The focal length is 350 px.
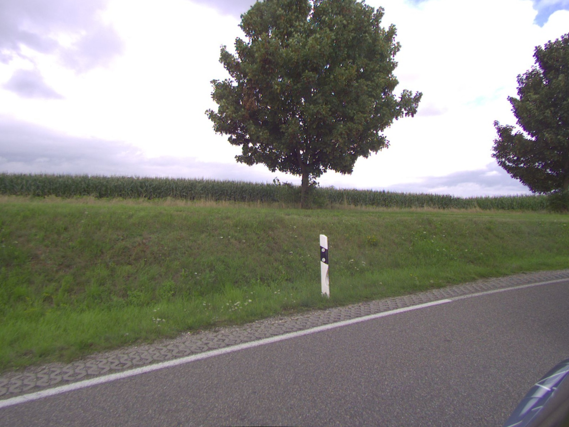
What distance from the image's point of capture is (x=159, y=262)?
265 inches

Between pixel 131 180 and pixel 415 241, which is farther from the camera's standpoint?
pixel 131 180

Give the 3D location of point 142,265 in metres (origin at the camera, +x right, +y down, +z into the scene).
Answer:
(-2.65, 0.93, 6.41)

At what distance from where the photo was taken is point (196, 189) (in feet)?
84.0

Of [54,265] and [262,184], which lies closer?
[54,265]

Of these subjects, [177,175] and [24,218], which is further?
[177,175]

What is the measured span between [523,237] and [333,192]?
18.9 m

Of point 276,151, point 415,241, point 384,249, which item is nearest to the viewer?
point 384,249

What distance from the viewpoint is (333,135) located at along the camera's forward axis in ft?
49.0

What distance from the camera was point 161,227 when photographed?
7.56 metres

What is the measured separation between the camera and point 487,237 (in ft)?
39.1

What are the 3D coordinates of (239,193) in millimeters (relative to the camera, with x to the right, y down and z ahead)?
(-3648, -1558, 27954)

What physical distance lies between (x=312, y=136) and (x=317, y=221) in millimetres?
7434

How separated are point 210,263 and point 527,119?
79.3 ft

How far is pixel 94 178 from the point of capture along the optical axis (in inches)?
970

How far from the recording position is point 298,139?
15246 mm

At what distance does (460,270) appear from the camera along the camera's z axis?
8.37 m

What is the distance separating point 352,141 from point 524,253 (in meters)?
8.51

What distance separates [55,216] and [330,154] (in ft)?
37.3

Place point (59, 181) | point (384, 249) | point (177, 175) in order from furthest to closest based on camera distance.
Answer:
point (177, 175)
point (59, 181)
point (384, 249)

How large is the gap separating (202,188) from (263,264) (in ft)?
63.4

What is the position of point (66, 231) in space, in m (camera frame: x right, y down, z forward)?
(-4.15, 0.34, 6.47)

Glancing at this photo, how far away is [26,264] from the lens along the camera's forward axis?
5.55 meters
